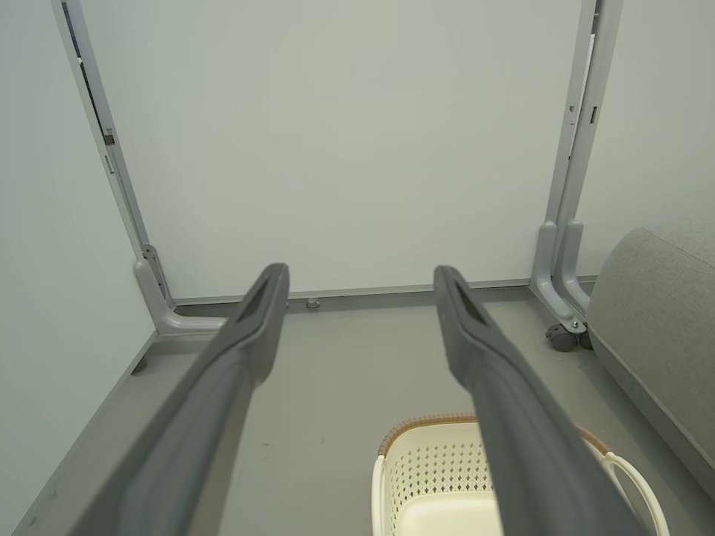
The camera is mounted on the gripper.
Input: Estimate the camera's range to the surface at (490, 515). Measure in m. Number only.
Output: 0.526
Input: Estimate the camera's range to the surface at (115, 53). Measure in m. Number only.
Output: 0.656
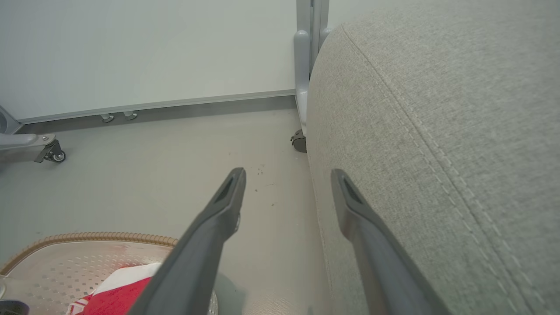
Input: Estimate the camera's range to the surface at (198, 121). Measure in m. Number only.
Output: 0.700
Input: Estimate the camera's range to the surface at (301, 36). Measure in m. Number only.
Output: 0.531
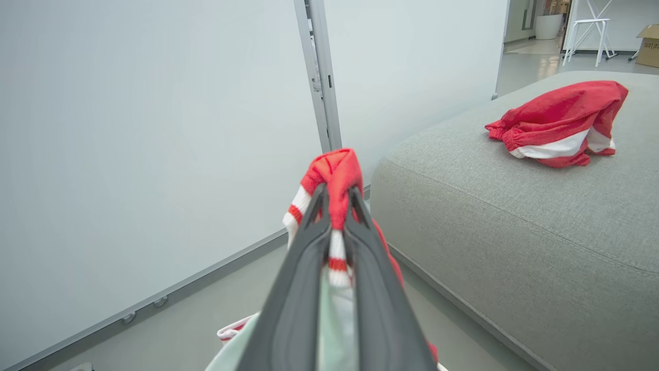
Input: Estimate the camera's range to the surface at (267, 206). Measure in m. Number only.
Output: 0.754
Input: Estimate the camera's range to the surface at (81, 128). Measure in m. Number only.
Output: 0.463
